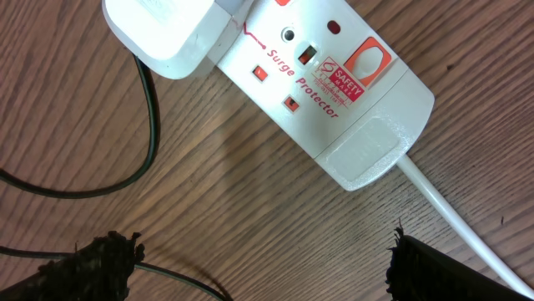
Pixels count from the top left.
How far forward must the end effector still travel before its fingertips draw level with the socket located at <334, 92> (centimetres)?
6.1 centimetres
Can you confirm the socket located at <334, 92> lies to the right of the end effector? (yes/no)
Yes
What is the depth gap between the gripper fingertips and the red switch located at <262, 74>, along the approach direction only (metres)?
0.068 metres
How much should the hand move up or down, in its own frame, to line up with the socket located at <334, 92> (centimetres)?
Up 4.1 centimetres
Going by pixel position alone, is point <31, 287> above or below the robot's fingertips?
Below
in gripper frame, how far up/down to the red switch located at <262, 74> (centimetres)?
Up 4.9 centimetres
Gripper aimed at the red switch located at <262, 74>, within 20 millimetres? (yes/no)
No
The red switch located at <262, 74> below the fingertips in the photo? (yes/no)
No
